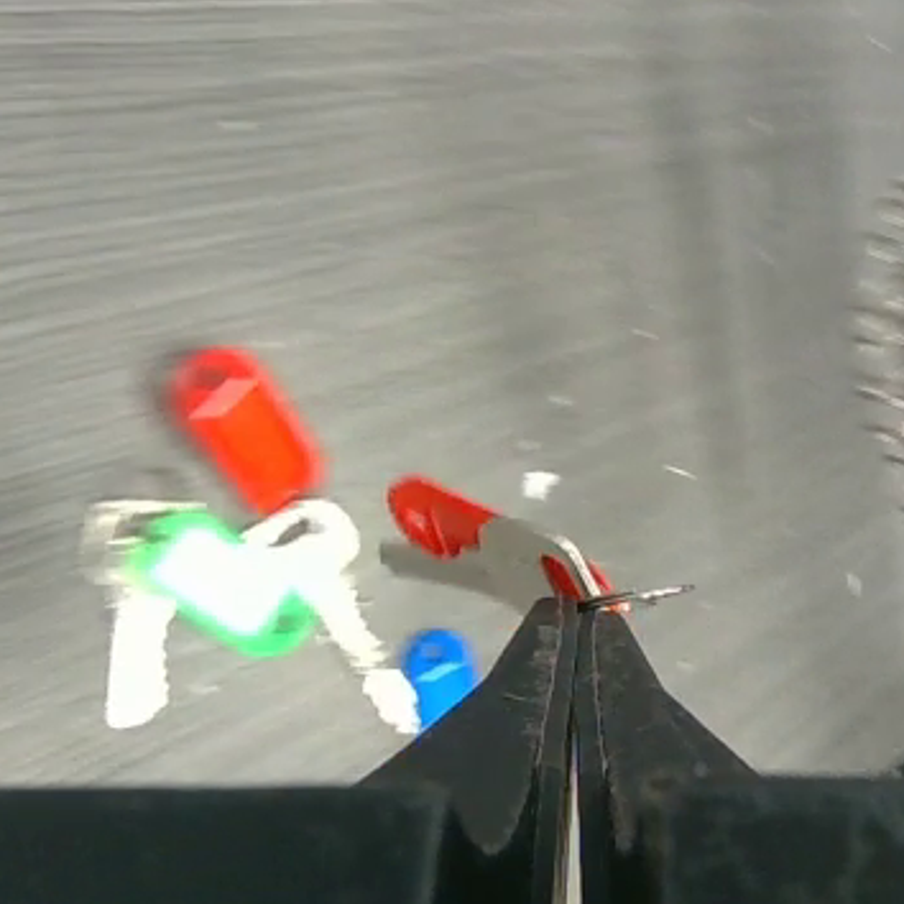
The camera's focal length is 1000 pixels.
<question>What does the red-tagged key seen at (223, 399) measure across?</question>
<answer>2.3 cm</answer>
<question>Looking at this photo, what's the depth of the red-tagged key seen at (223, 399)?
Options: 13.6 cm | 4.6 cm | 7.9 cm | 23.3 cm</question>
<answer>23.3 cm</answer>
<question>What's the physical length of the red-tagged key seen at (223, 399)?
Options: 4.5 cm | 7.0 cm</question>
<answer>4.5 cm</answer>
